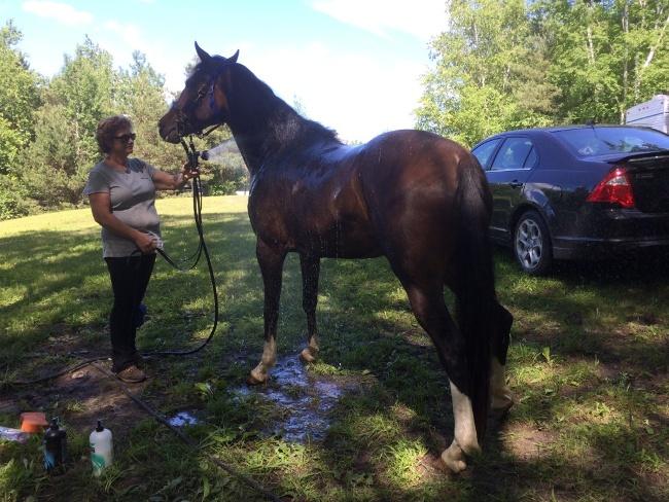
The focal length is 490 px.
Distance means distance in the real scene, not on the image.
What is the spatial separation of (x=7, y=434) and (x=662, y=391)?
419cm

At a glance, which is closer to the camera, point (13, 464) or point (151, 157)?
point (13, 464)

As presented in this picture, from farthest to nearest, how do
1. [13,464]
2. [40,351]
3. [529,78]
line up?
[529,78]
[40,351]
[13,464]

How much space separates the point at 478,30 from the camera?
35.2 m

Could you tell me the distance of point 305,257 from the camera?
4043mm

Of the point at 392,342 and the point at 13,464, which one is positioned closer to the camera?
the point at 13,464

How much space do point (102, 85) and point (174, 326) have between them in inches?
2240

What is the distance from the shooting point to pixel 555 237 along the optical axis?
550cm

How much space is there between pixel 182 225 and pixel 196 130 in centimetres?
1102

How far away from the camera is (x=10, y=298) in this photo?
6.66 m

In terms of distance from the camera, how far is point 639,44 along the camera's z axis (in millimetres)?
26500

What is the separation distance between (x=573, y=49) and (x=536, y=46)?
1366 centimetres

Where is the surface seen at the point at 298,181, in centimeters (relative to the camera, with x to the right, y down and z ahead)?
(-25, -49, 345)

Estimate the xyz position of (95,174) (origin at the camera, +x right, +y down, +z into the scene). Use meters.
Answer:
(-1.76, -0.56, 3.59)

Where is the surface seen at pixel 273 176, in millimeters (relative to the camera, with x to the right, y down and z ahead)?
(-467, -569, 3713)

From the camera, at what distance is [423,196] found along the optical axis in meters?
2.59

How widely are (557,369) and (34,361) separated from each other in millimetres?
4496

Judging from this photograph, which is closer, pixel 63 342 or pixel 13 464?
pixel 13 464

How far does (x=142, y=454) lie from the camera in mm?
2807

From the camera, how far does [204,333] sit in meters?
5.03

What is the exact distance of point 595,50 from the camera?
29797mm

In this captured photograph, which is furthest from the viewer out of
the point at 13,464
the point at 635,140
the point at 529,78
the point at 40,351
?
the point at 529,78

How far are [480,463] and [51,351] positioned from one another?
412 centimetres
